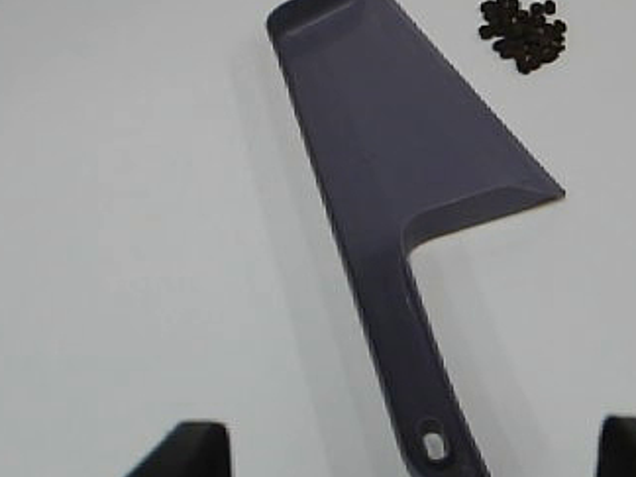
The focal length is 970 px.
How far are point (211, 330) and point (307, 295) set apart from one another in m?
0.048

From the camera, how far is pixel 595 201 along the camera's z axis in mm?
472

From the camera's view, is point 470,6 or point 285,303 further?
point 470,6

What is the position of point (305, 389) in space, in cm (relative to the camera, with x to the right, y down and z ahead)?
(-0.5, 6.7, 43.4)

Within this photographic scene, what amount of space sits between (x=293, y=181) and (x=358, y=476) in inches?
7.01

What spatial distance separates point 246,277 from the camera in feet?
1.586

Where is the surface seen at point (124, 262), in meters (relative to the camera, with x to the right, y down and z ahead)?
(-0.098, 0.012, 0.505)

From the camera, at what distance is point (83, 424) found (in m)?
0.445

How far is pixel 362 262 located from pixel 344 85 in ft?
0.431

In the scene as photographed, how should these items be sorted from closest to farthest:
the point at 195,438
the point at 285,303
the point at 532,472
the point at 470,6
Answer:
the point at 195,438
the point at 532,472
the point at 285,303
the point at 470,6

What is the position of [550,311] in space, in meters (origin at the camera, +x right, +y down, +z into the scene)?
(0.106, 0.033, 0.436)

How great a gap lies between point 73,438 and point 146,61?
0.856 feet

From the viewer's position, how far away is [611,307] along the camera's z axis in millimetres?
431

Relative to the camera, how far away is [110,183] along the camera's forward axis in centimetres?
54.6

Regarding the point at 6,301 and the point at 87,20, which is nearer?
the point at 6,301

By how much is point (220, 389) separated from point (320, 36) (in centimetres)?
24.3

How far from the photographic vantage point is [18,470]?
0.436 metres

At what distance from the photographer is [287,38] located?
591 millimetres

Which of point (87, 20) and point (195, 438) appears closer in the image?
point (195, 438)

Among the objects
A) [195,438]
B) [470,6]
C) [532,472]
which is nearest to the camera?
[195,438]

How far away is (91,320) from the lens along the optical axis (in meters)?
0.484

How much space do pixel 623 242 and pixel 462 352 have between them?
98 mm

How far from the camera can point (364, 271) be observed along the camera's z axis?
46.4 centimetres
